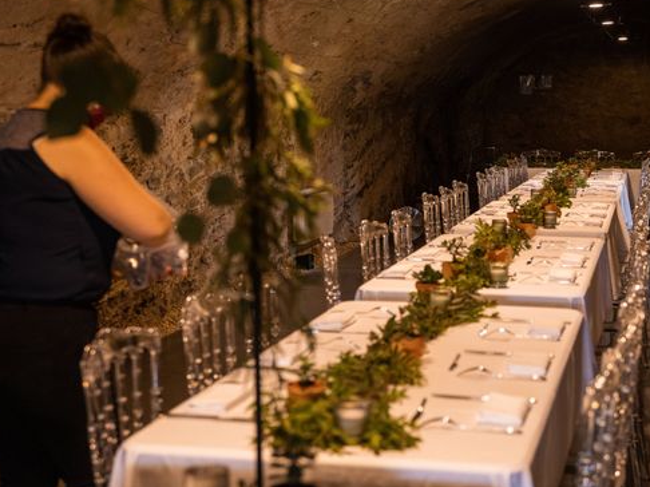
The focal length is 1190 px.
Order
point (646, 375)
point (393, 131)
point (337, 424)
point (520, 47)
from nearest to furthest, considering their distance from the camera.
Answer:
point (337, 424) < point (646, 375) < point (393, 131) < point (520, 47)

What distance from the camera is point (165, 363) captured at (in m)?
7.53

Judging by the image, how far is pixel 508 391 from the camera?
147 inches

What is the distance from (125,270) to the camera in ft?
11.7

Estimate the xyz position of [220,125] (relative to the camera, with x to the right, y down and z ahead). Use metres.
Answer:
(-0.18, -0.21, 2.10)

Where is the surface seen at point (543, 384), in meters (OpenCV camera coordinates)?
(0.70, 0.45, 3.81)

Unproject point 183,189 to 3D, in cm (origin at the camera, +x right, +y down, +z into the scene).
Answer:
(-105, -40, 890)

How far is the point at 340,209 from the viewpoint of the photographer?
12773 mm

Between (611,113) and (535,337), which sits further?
(611,113)

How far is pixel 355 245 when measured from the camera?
13.2 meters

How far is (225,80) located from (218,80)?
0.02 meters

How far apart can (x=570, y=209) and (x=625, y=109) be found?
36.2 ft

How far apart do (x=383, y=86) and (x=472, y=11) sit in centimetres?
131

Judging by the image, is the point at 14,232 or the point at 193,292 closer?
the point at 14,232

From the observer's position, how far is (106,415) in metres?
3.54

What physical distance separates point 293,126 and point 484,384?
180 cm

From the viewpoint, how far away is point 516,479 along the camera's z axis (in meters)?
3.00

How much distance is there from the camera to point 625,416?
3.51 metres

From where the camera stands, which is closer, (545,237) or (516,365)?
(516,365)

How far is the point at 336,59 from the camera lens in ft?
36.3

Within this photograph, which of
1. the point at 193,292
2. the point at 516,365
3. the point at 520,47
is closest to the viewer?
the point at 516,365

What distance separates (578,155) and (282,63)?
12.8 m

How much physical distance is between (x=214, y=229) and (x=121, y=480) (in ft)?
20.8
